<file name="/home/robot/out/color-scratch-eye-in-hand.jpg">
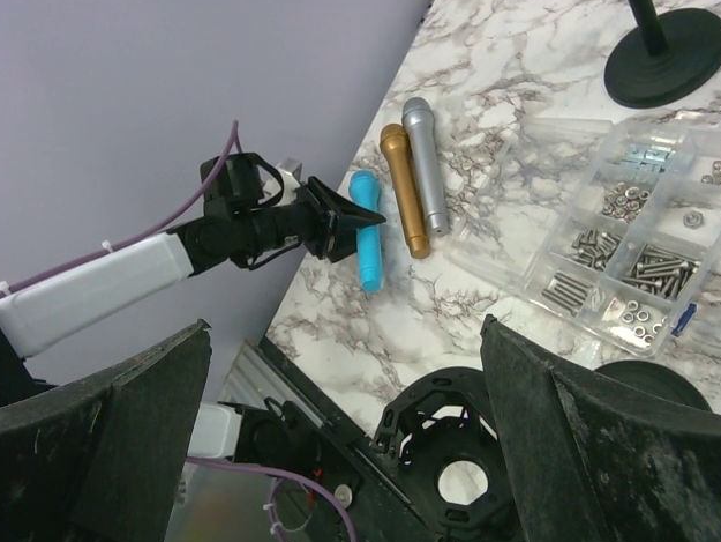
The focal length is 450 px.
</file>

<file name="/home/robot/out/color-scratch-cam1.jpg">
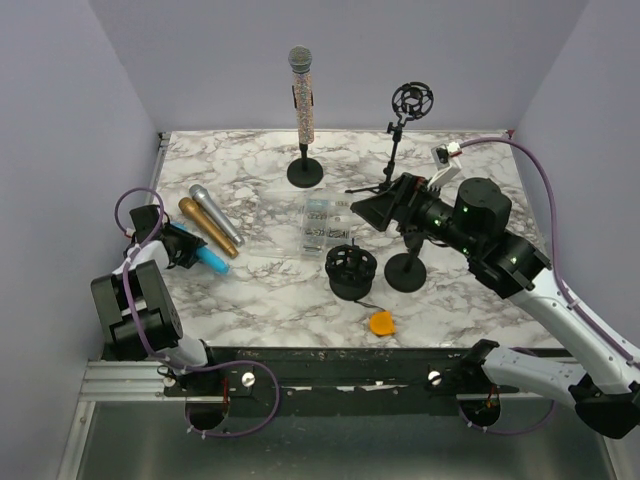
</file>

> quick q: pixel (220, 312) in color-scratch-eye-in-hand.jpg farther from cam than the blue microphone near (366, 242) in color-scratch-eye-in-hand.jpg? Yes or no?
yes
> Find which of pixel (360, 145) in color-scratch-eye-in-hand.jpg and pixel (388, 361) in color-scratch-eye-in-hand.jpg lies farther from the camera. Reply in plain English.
For pixel (360, 145) in color-scratch-eye-in-hand.jpg versus pixel (388, 361) in color-scratch-eye-in-hand.jpg, the deeper object is pixel (360, 145) in color-scratch-eye-in-hand.jpg.
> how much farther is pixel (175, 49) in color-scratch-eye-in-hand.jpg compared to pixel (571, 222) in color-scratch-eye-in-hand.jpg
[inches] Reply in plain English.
Relative to the camera, pixel (175, 49) in color-scratch-eye-in-hand.jpg is deeper than pixel (571, 222) in color-scratch-eye-in-hand.jpg by 6.4 inches.
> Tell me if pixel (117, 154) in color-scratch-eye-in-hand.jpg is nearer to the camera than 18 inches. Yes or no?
no
